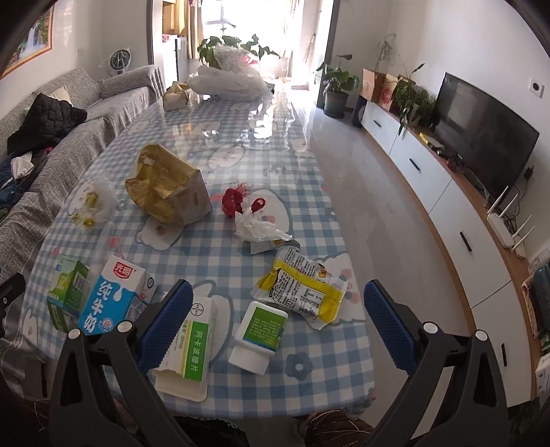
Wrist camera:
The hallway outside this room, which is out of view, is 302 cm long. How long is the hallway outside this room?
The hallway is 302 cm long.
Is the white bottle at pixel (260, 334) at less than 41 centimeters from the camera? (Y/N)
Y
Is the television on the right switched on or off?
Off
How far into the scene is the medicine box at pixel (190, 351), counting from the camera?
The medicine box at pixel (190, 351) lies at roughly 16.9 centimeters from the camera.
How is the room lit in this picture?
Bright daylight from the far end
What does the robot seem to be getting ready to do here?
It seems to be getting ready to pick up or sort the items spread over the checkered tablecloth.
